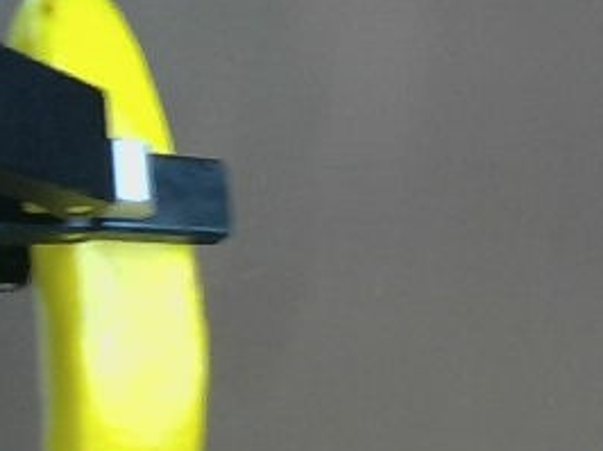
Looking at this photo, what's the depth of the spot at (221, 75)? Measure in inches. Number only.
21.1
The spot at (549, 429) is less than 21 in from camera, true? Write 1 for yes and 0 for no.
1
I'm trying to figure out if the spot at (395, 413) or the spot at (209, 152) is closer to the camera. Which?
spot at (395, 413)
